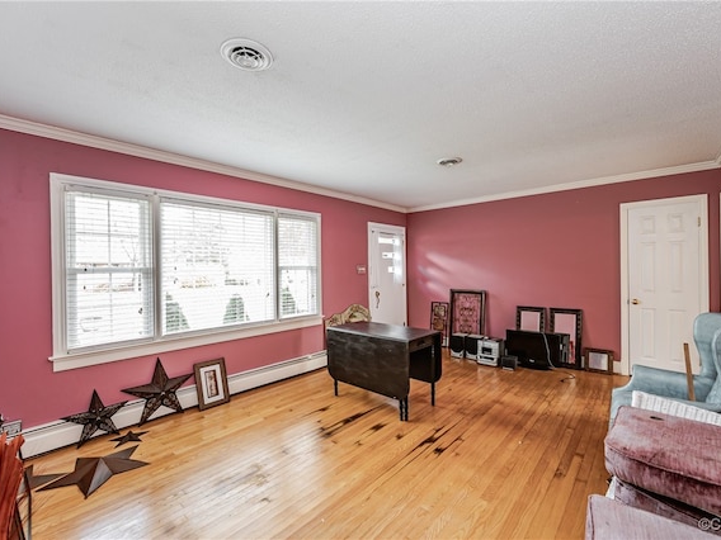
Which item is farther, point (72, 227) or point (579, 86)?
point (72, 227)

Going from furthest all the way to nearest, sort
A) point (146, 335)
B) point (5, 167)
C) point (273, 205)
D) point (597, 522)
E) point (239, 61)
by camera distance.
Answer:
1. point (273, 205)
2. point (146, 335)
3. point (5, 167)
4. point (239, 61)
5. point (597, 522)

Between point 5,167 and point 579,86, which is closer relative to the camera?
point 579,86

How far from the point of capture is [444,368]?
4.47m

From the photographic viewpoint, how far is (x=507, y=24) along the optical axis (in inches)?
58.1

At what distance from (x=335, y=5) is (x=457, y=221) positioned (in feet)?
14.3

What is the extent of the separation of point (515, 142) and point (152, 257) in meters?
3.36

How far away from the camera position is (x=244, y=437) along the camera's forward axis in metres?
2.71

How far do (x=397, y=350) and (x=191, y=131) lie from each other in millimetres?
2430

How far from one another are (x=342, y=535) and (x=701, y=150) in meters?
4.31

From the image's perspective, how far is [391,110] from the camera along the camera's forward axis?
2303 millimetres

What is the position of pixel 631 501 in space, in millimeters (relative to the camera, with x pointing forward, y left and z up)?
(1172, -966, -825)

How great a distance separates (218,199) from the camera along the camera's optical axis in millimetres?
3560

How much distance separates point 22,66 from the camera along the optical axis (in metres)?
1.83

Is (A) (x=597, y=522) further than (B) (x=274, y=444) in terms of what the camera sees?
No

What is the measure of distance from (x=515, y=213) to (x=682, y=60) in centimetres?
313

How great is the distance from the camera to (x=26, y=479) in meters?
0.90

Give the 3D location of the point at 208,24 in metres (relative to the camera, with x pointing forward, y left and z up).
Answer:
(1.51, 0.66, 1.07)

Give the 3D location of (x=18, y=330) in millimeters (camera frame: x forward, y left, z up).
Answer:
(2495, 2428, -430)

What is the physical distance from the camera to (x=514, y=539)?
1615 millimetres

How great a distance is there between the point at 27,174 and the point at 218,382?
226cm

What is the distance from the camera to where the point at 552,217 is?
447cm

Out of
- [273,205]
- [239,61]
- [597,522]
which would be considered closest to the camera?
[597,522]
